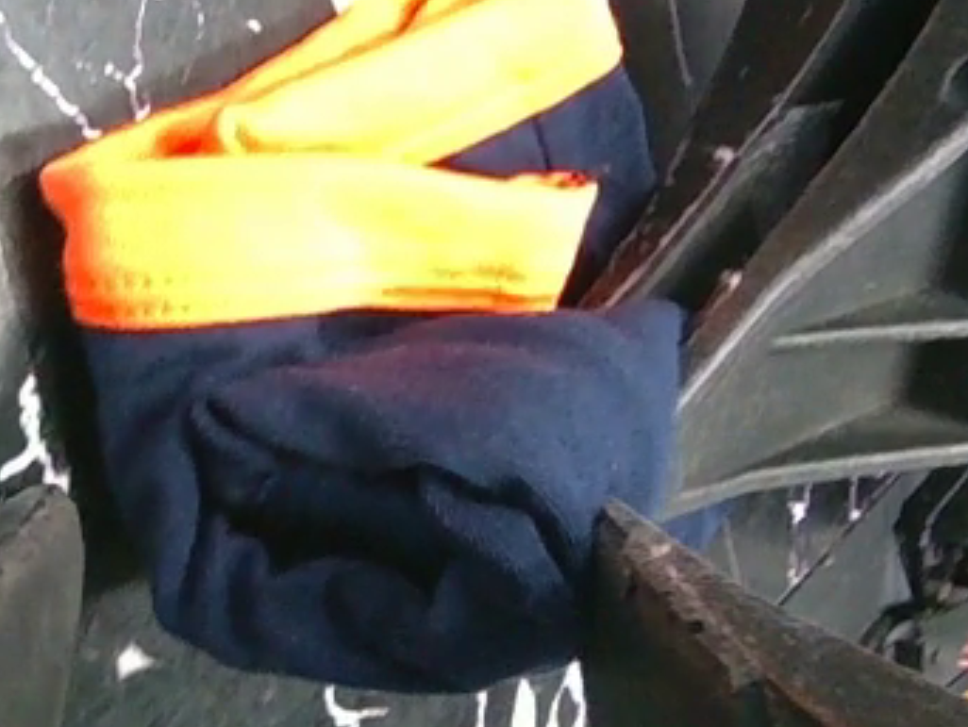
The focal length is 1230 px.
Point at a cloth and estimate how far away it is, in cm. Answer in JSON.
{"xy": [380, 425], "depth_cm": 13.8}
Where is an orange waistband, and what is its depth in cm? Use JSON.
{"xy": [256, 207], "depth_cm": 14.0}
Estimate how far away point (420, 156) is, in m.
0.168
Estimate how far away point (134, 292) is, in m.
0.140
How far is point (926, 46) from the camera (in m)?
0.177
